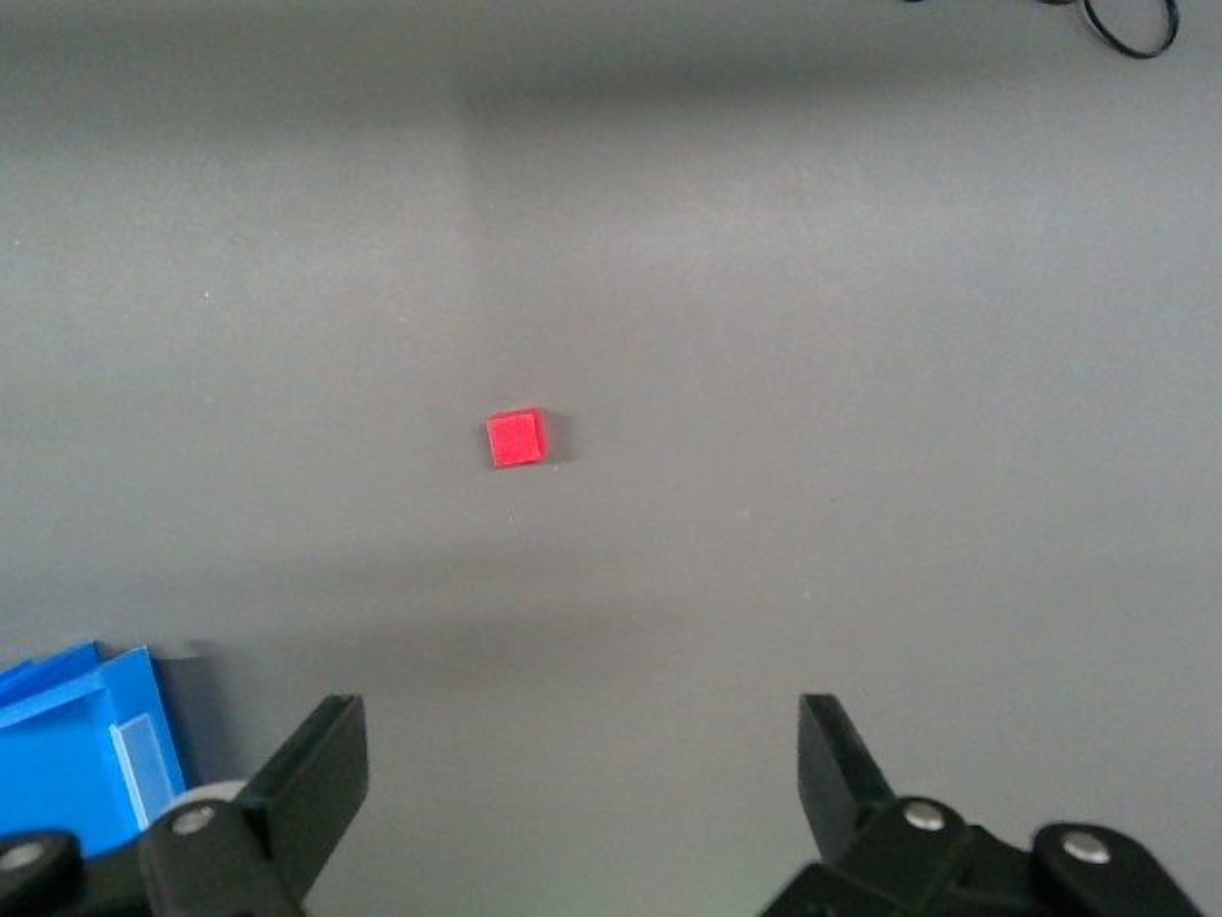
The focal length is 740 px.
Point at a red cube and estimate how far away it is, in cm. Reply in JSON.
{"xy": [516, 430], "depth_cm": 55.3}
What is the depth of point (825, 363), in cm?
57.2
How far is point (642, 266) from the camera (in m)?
0.56
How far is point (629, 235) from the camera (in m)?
0.56
